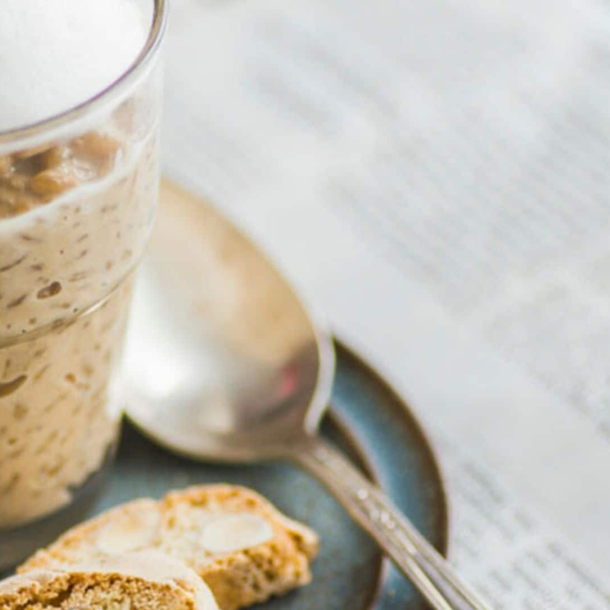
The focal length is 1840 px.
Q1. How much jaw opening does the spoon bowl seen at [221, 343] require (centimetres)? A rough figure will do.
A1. 3 centimetres

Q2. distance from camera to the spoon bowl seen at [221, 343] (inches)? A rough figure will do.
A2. 13 inches

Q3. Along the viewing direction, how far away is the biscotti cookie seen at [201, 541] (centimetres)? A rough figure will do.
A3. 30 centimetres

